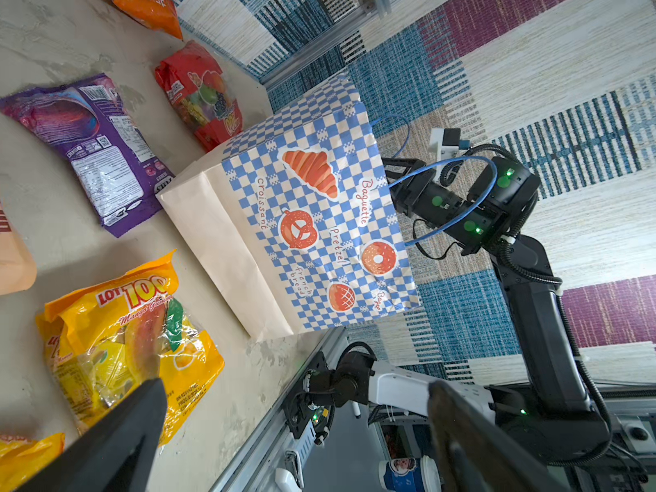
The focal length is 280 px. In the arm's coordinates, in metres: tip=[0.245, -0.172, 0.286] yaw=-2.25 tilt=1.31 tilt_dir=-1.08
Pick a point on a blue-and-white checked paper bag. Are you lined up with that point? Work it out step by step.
Blue-and-white checked paper bag: at (300, 251)
Spot straight below the gripper: (2, 432)
Offset right in the image ≈ 0.170 m
Offset up in the image ≈ 0.189 m
Image right, in the arm's axes = (cos(yaw), sin(yaw)) = (cos(-2.25), sin(-2.25)) = (-0.628, -0.778)
Image up, in the arm's axes = (-sin(yaw), cos(yaw)) = (0.778, -0.628)
Move = offset right * image right + offset up * image up = 0.170 * (-0.628, -0.778) + 0.189 * (0.778, -0.628) = (0.040, -0.251) m
Target = tip + move = (0.245, -0.172) + (0.040, -0.251) = (0.285, -0.423) m
Distance to move = sqrt(0.040^2 + (-0.251)^2) = 0.254 m
Lined up (within 0.02 m)? 0.254 >= 0.02, so no
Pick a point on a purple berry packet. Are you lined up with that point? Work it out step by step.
Purple berry packet: at (76, 117)
Spot straight below the gripper: (2, 432)
Offset right in the image ≈ -0.079 m (measured in the arm's xy plane; from this camera angle, the point appears right of the landing spot)
Offset up in the image ≈ 0.267 m
Image right, in the arm's axes = (cos(yaw), sin(yaw)) = (cos(-2.25), sin(-2.25)) = (-0.628, -0.778)
Image up, in the arm's axes = (-sin(yaw), cos(yaw)) = (0.778, -0.628)
Move = offset right * image right + offset up * image up = -0.079 * (-0.628, -0.778) + 0.267 * (0.778, -0.628) = (0.257, -0.106) m
Target = tip + move = (0.245, -0.172) + (0.257, -0.106) = (0.502, -0.278) m
Distance to move = sqrt(0.257^2 + (-0.106)^2) = 0.278 m
Lined up (within 0.02 m)? 0.278 >= 0.02, so no
